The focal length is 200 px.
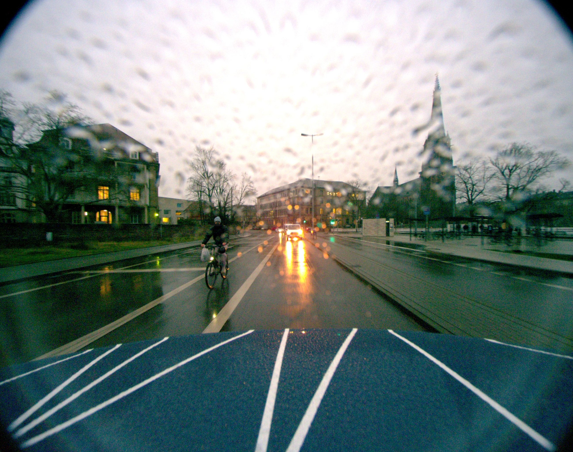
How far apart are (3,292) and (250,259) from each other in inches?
324

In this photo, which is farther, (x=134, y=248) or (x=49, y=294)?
(x=134, y=248)

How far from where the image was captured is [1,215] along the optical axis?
45.5m

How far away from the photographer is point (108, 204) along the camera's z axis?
36.6 m

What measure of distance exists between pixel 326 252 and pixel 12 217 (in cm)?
7500

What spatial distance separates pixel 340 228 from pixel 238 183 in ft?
128

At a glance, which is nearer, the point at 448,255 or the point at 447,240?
the point at 448,255

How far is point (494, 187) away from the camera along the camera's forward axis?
4565 centimetres

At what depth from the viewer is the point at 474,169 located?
179ft

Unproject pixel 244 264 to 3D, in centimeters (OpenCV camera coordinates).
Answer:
(-206, 172, 952)

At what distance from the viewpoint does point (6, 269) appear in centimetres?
849

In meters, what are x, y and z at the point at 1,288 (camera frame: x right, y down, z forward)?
(-8.96, 1.89, 6.31)

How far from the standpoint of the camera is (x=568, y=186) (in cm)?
4201

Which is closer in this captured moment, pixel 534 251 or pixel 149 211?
pixel 534 251

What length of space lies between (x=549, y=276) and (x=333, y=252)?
25.2ft

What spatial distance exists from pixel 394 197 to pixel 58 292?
86.4 meters

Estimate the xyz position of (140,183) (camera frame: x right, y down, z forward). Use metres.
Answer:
(-28.57, -8.78, 39.16)

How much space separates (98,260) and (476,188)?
3121 inches

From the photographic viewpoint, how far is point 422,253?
12355 millimetres

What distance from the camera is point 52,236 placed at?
2590cm

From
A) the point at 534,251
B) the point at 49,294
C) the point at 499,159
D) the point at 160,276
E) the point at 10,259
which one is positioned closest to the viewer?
the point at 49,294

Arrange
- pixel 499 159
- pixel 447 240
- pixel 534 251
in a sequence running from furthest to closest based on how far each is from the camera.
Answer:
pixel 499 159 → pixel 447 240 → pixel 534 251

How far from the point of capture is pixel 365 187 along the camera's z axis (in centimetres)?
7725
